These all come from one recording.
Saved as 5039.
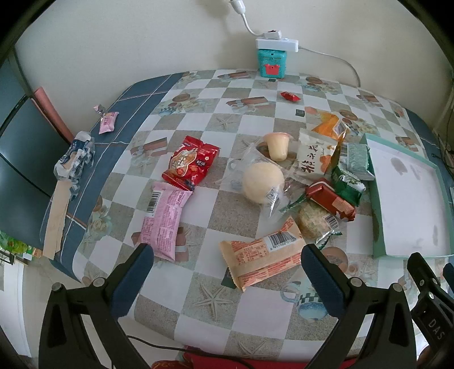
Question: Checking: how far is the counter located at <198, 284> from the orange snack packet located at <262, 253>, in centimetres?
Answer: 9.2

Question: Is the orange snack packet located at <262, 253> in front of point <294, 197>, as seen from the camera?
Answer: Yes.

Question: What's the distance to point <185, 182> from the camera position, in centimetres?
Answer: 26.3

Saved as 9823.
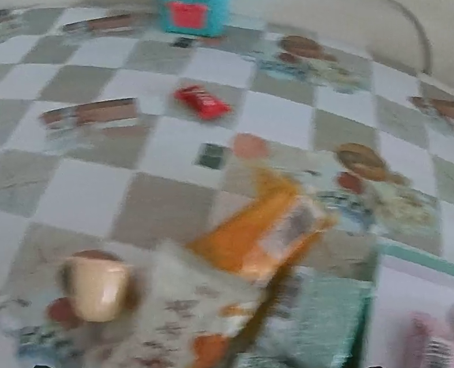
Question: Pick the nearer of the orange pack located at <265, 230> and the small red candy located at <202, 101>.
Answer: orange pack

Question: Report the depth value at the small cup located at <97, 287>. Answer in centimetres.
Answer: 18.9

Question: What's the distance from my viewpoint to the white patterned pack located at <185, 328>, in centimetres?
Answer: 18.0

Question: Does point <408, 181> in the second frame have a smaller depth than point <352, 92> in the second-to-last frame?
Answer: Yes.

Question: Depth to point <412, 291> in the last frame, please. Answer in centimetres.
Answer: 23.7

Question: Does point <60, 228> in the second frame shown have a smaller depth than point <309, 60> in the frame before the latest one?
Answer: Yes.

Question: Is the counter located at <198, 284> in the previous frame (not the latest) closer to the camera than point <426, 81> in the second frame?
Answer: Yes.

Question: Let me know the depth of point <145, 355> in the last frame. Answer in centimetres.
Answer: 17.7

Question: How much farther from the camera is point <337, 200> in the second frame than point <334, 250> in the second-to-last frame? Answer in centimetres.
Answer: 8.4

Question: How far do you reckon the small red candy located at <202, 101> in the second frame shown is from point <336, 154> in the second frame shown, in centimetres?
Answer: 12.5

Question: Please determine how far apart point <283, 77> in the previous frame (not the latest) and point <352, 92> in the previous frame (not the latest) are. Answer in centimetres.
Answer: 22.2

